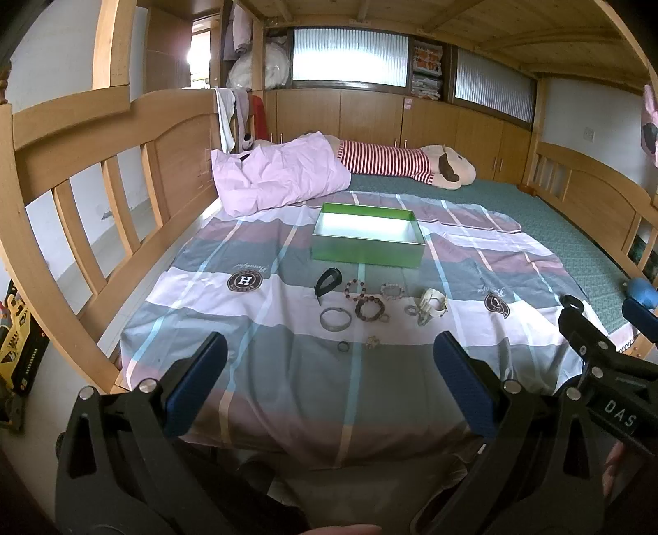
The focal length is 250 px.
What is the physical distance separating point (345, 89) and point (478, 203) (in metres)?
0.989

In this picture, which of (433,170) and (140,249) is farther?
(433,170)

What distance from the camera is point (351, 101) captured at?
1.288m

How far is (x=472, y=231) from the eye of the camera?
80.8 cm

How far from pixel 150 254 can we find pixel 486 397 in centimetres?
68.6

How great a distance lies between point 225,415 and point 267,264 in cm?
38.3

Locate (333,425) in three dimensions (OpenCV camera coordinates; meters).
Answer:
(0.006, 0.238, 0.311)

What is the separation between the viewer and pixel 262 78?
1145 mm

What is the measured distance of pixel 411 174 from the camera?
126.4 cm

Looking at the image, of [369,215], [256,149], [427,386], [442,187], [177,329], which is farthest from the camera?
[442,187]

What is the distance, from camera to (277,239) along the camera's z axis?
70.1cm

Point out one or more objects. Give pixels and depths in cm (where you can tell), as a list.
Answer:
- green box (368, 238)
- jewelry (370, 307): 50.7 cm

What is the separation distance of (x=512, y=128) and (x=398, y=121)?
2.919 ft

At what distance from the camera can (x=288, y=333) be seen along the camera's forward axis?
0.437 metres

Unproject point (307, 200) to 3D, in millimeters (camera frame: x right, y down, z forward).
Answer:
(-83, -233, 943)

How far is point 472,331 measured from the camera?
44.5cm

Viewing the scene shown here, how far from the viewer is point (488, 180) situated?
150.4 centimetres

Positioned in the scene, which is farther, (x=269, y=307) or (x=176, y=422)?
(x=269, y=307)
